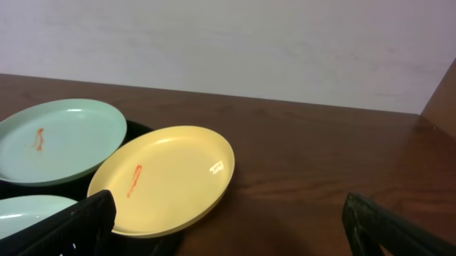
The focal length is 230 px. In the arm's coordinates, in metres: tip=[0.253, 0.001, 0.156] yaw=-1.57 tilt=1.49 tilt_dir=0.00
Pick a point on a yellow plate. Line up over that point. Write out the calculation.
Yellow plate: pixel (167, 178)
Where the gripper would land: below the picture
Gap right in the picture ~ -0.073 m
Gap up in the picture ~ 0.177 m
Picture right, in the arm's axes = (cos(yaw), sin(yaw)) = (cos(-1.57), sin(-1.57)) = (0.001, -1.000)
Picture up, in the arm's axes = (-sin(yaw), cos(yaw)) = (1.000, 0.001)
Move = gap right * picture right + gap up * picture up = -0.073 * (0.001, -1.000) + 0.177 * (1.000, 0.001) = (0.177, 0.073) m
Target = tip + move = (0.253, 0.001) + (0.177, 0.073) = (0.430, 0.074) m
Length of the move = sqrt(0.177**2 + 0.073**2) = 0.191 m
Already lined up (within 0.02 m)? 0.191 >= 0.02, so no
